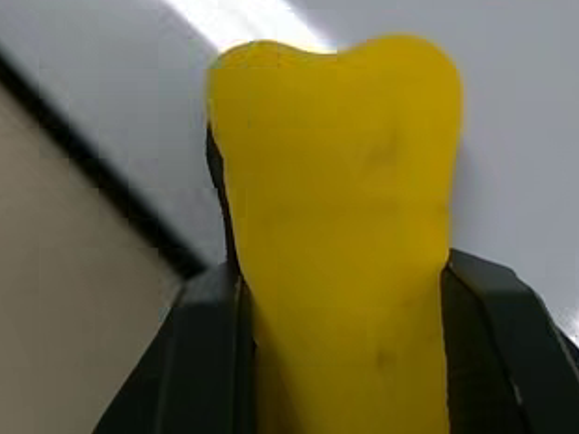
Pixel (x=265, y=285) sits 3.6 inches from the camera.
Pixel (x=404, y=265) is at a depth of 3.7 inches.
The straight-line distance between pixel (x=444, y=431) and pixel (x=99, y=228) is 2.3 inches.
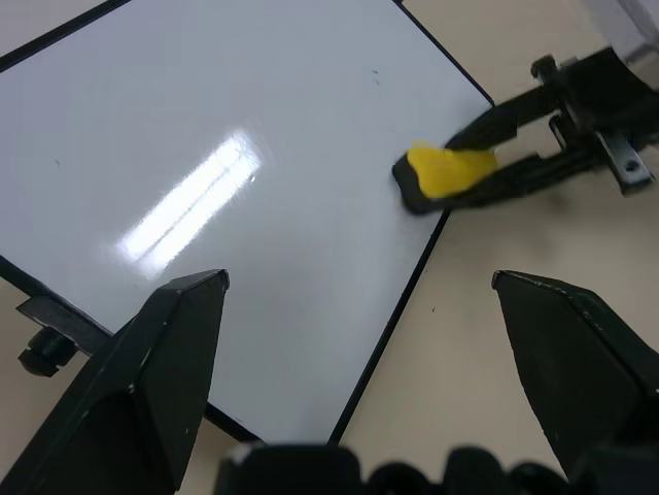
Pixel (x=449, y=88) sits 10.5 inches from the camera.
Pixel (x=627, y=56) is at a depth of 6.4 inches.
The straight-line distance between pixel (x=627, y=56) and pixel (x=510, y=283) is 5.3 inches.
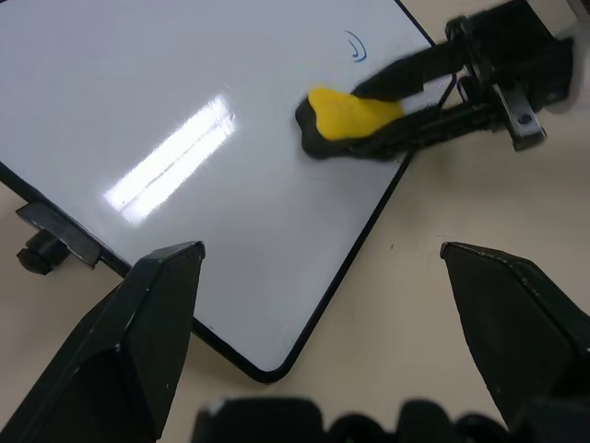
Pixel (x=203, y=249) sits 4.3 inches from the camera.
Pixel (x=344, y=136) is at a depth of 7.5 inches.
The straight-line distance between pixel (x=374, y=70) and pixel (x=472, y=56) is 2.7 inches.
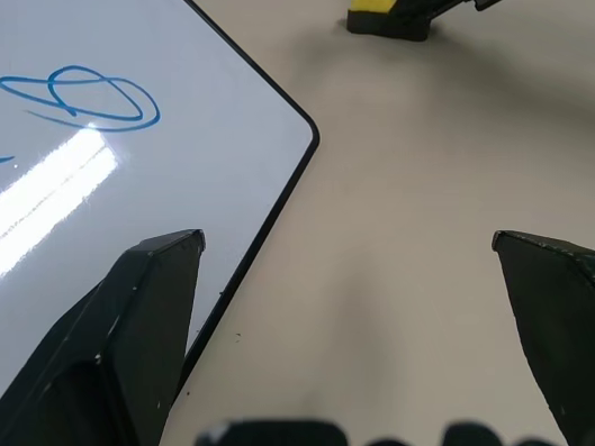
Pixel (x=514, y=257) sits 3.7 inches from the camera.
Pixel (x=375, y=311) is at a depth of 7.4 inches.
The straight-line distance between pixel (x=102, y=302) and pixel (x=528, y=301) is 3.1 inches.
